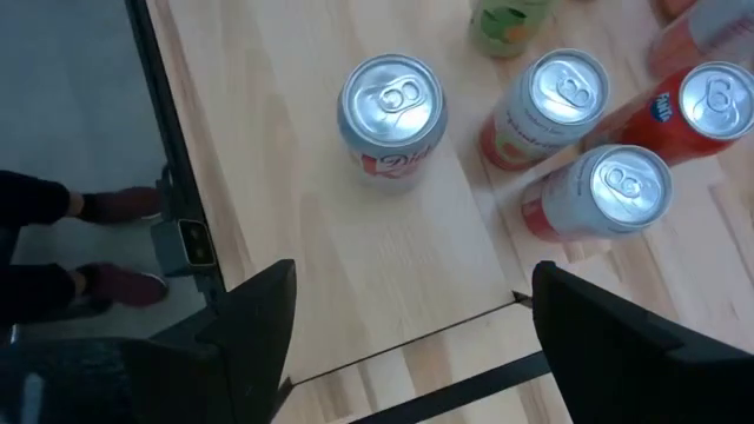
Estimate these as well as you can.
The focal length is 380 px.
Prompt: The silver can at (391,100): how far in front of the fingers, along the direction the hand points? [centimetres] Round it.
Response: 13

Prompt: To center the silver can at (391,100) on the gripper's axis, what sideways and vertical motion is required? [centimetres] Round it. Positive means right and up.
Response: -1, 4

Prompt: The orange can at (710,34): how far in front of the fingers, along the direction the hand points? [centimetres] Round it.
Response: 25

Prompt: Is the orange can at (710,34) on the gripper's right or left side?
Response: right

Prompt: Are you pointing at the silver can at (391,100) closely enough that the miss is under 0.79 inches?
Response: no

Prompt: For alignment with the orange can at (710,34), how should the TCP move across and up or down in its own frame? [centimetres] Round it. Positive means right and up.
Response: 26, 8

